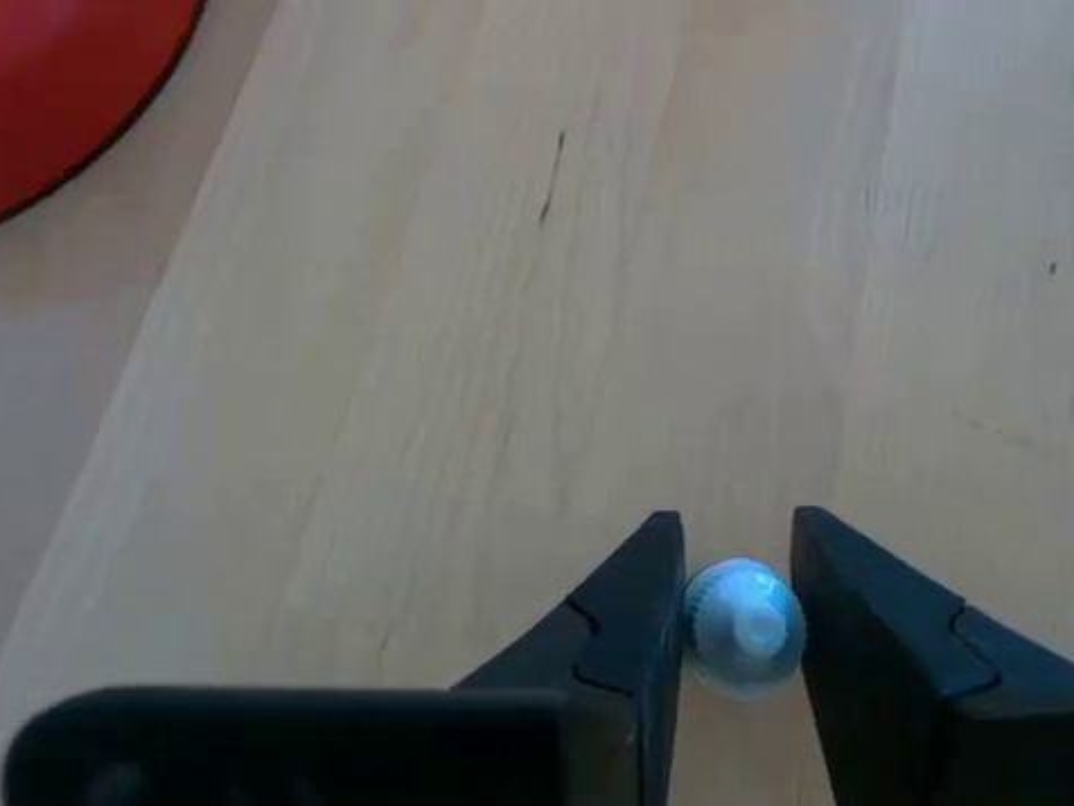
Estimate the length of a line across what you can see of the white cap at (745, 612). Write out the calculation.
True size: about 1.6 cm
Endpoints: (745, 558), (745, 694)
Size in pixels = 694 - 558 = 136 px
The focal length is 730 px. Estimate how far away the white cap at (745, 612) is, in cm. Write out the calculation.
Depth = focal length * true size / size in pixels = 730 * 1.6 / 136 = 8.6 cm
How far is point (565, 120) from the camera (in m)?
0.150
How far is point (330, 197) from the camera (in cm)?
14.3
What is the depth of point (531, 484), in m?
0.126
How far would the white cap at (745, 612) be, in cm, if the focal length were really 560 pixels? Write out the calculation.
Depth = focal length * true size / size in pixels = 560 * 1.6 / 136 = 6.6 cm
